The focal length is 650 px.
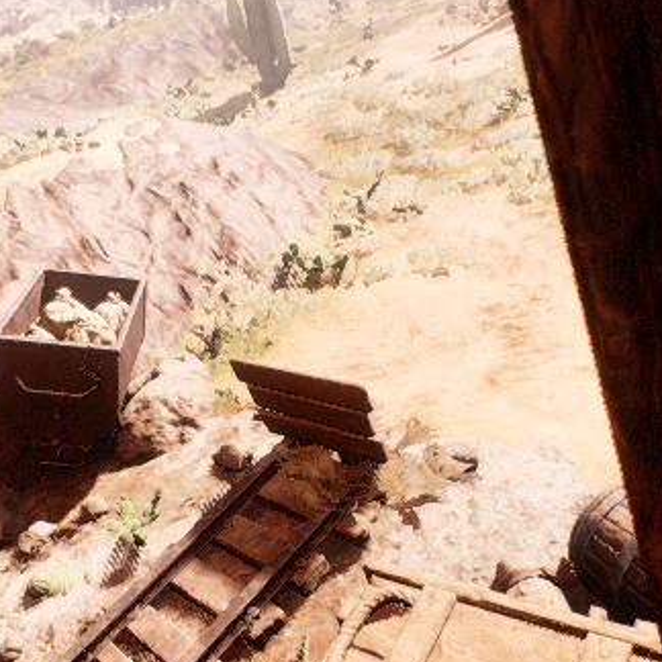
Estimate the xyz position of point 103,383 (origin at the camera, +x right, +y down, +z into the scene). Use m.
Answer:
(-1.86, 0.43, 5.11)

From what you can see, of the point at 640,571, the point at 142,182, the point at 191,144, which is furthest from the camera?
the point at 191,144

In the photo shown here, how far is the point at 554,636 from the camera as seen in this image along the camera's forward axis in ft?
6.02

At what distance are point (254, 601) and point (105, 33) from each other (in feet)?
104

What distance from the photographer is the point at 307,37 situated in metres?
27.2

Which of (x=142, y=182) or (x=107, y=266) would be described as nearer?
(x=107, y=266)

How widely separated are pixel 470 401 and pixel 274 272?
4151 millimetres

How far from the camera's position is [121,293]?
630cm

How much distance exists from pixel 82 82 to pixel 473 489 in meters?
24.0

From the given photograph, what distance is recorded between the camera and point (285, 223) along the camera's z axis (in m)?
9.58

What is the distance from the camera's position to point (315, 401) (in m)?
4.04

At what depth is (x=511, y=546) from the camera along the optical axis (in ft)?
12.0

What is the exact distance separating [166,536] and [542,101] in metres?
4.37

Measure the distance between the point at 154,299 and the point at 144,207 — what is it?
59.5 inches

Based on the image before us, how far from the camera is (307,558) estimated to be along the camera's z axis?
371 cm

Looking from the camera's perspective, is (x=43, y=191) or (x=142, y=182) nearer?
(x=43, y=191)

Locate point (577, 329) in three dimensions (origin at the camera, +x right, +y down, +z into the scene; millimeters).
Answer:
(2011, 33, 5826)

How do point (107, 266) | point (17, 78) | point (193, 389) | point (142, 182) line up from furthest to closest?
1. point (17, 78)
2. point (142, 182)
3. point (107, 266)
4. point (193, 389)

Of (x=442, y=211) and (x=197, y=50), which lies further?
(x=197, y=50)

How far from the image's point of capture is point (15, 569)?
14.4 feet

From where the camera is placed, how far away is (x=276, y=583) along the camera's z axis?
3595 millimetres

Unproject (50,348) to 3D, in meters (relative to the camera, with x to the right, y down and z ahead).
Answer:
(-2.21, 0.14, 4.91)

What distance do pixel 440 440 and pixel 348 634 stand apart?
2822mm
